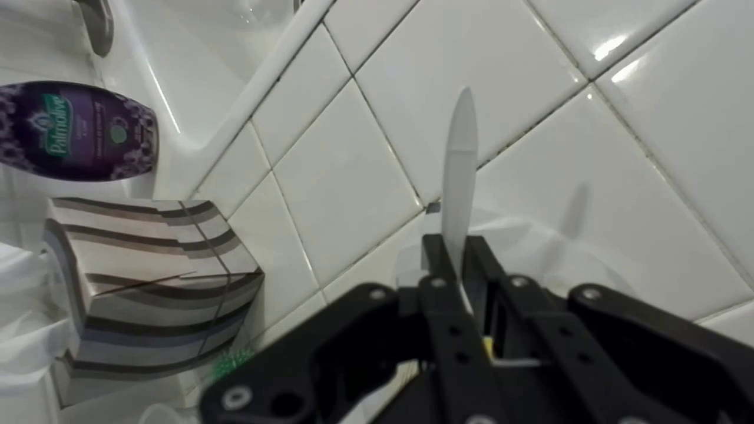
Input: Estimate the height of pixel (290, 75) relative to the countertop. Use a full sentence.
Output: Measured up from the countertop, pixel (290, 75) is at 0.0 cm.
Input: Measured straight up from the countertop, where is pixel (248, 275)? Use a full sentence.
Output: Measured up from the countertop, pixel (248, 275) is at 1.7 cm.
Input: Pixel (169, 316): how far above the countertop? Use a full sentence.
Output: Relative to the countertop, the height of pixel (169, 316) is 7.6 cm.
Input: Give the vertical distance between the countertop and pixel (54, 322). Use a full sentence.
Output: Relative to the countertop, the height of pixel (54, 322) is 13.8 cm.
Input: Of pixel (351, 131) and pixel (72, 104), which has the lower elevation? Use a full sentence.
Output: The one that's lower is pixel (351, 131).
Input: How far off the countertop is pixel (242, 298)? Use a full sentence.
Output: Pixel (242, 298) is 1.5 cm above the countertop.
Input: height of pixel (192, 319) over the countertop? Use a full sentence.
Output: Pixel (192, 319) is 5.6 cm above the countertop.
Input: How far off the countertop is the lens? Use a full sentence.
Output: The lens's height over the countertop is 22.7 cm.
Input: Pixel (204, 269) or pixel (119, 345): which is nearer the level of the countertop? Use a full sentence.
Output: The one that's lower is pixel (204, 269).
